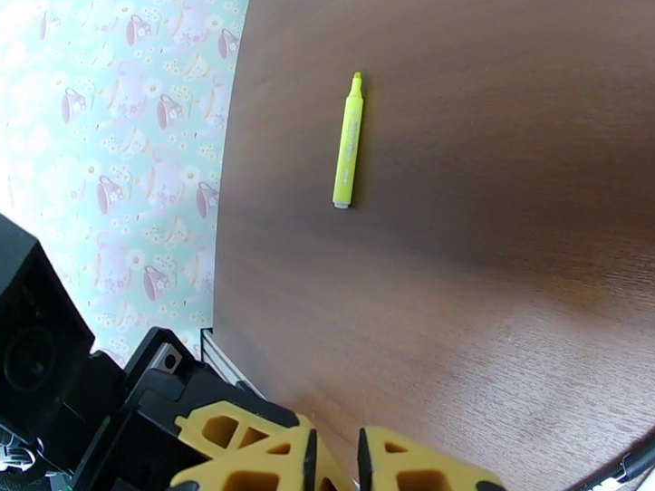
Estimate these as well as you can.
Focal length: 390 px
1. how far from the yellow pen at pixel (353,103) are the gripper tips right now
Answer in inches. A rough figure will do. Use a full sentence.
The yellow pen at pixel (353,103) sits 11in from the gripper's fingertips.
